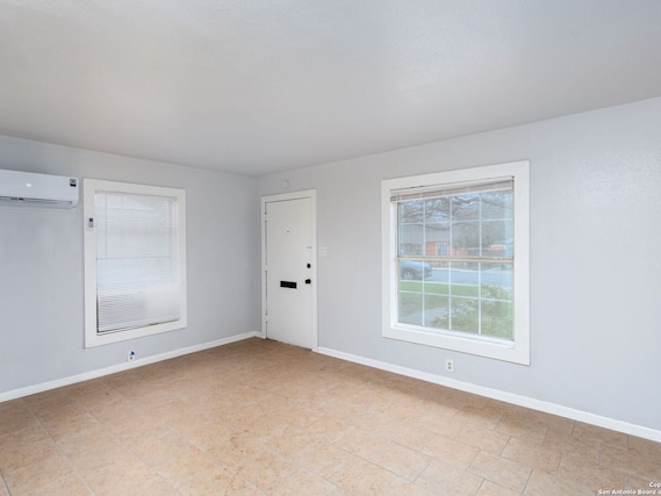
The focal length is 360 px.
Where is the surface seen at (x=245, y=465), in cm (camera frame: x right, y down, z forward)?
(-55, 142, 232)

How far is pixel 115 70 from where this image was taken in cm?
206

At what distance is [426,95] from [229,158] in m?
2.57

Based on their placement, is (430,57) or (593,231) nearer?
(430,57)

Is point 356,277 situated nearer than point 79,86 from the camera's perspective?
No

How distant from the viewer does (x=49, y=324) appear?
3.52m

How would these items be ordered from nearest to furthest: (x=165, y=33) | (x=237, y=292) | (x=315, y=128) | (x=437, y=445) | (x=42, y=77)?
(x=165, y=33) < (x=42, y=77) < (x=437, y=445) < (x=315, y=128) < (x=237, y=292)

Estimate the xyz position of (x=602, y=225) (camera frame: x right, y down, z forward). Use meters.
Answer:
(2.08, -0.17, 2.76)

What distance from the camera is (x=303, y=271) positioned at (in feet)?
16.0

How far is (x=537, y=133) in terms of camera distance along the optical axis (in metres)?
3.03

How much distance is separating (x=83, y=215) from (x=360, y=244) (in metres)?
3.02

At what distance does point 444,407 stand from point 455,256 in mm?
1390

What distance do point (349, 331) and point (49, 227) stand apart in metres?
3.37

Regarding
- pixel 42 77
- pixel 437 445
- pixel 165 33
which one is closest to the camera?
pixel 165 33

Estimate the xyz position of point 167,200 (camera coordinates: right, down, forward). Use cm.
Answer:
(-207, -61, 453)

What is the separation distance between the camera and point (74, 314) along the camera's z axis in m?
3.70

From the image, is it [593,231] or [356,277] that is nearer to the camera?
[593,231]

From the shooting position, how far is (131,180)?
13.5 feet

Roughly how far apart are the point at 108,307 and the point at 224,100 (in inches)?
111

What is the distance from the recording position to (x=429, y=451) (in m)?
2.47

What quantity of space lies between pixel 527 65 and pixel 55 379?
479 cm

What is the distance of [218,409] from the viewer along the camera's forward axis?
3108mm

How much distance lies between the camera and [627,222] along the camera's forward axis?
266 centimetres
